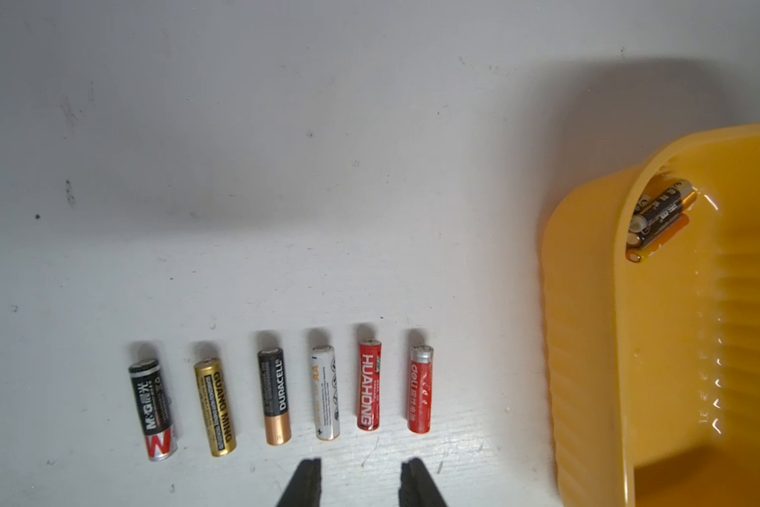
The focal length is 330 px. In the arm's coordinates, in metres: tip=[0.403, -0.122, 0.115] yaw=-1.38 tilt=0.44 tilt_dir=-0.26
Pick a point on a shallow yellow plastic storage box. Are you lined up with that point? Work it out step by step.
Shallow yellow plastic storage box: at (690, 342)
Spot straight below the gripper: (332, 373)
Offset right in the image ≈ 0.258 m
Offset up in the image ≈ 0.002 m
Image right, in the arm's axes = (cos(yaw), sin(yaw)) = (cos(-1.38), sin(-1.38)) = (0.190, -0.982)
Image up, in the arm's axes = (-sin(yaw), cos(yaw)) = (0.982, 0.190)
Move = offset right × image right + offset up × image up = 0.258 × (0.190, -0.982) + 0.002 × (0.982, 0.190) = (0.051, -0.253) m
New position = tip + move = (0.403, -0.122) + (0.051, -0.253) = (0.454, -0.375) m
Length of the move = √(0.051² + (-0.253)²) = 0.258 m
Lined up (within 0.02 m)? 0.258 ≥ 0.02, so no
